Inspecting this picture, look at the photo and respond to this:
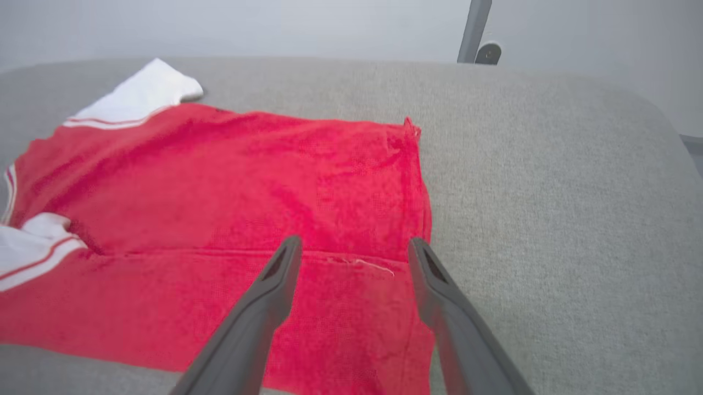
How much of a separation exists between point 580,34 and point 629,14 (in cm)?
7.8

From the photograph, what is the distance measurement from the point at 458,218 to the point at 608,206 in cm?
12.8

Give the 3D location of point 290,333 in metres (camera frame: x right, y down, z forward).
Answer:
(-0.040, 0.092, 0.180)

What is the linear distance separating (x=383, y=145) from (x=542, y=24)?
1.678 ft

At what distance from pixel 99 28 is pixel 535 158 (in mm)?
831

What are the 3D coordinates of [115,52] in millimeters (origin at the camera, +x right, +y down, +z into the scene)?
(-535, -328, 590)

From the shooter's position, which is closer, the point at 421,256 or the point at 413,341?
the point at 421,256

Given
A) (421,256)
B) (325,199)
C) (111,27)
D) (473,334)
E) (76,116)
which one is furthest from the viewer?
(111,27)

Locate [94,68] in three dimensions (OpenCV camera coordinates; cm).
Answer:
(-40.1, -20.2, 40.5)

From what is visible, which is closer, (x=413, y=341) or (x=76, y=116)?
(x=413, y=341)

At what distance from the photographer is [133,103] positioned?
1.064ft

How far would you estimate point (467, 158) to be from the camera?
249mm

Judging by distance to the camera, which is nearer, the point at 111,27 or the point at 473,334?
the point at 473,334

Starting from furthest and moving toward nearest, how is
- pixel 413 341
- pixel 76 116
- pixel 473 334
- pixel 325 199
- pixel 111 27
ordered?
pixel 111 27
pixel 76 116
pixel 325 199
pixel 413 341
pixel 473 334

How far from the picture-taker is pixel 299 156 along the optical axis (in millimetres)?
254

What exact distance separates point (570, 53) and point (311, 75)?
0.557 m

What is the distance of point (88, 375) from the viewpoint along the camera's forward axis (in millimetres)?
188

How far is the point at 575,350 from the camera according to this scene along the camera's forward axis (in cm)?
17.0

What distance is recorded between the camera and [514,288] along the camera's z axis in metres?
0.190

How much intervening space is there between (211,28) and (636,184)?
2.260 feet

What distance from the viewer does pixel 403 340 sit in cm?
17.6

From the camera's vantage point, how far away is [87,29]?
0.550m

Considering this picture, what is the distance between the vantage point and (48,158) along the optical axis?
0.277 m
